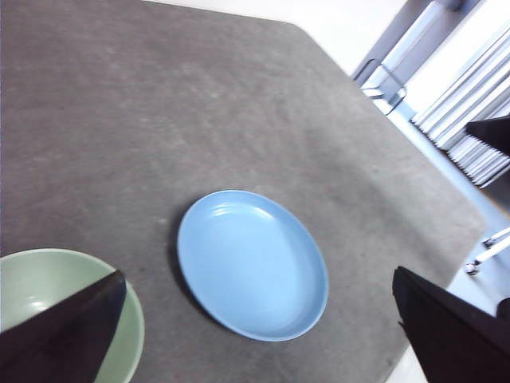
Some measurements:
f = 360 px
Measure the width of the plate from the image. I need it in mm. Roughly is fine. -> 200 millimetres
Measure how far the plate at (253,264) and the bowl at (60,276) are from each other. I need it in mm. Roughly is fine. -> 215 millimetres
